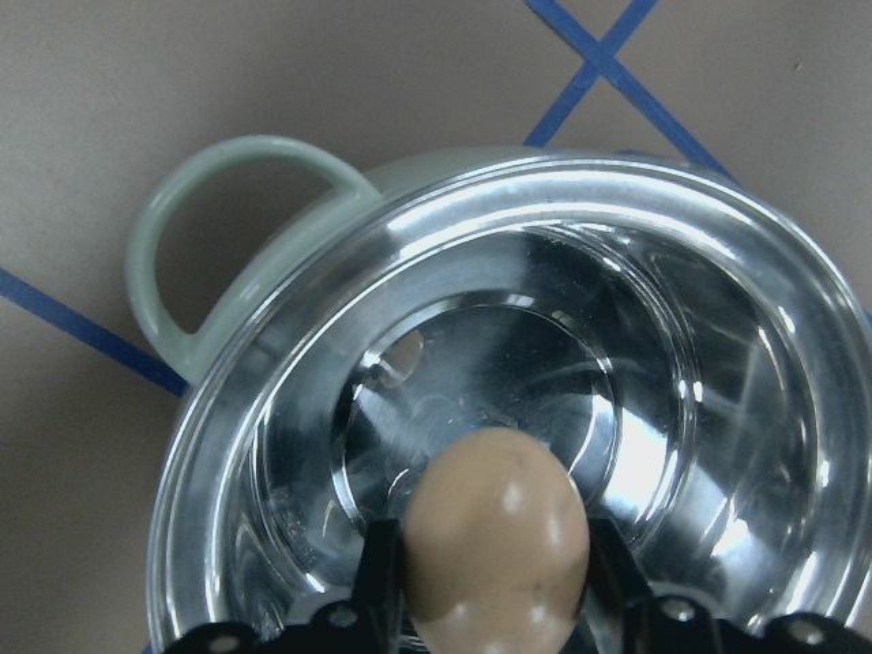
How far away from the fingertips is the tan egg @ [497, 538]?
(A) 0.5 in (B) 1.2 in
B
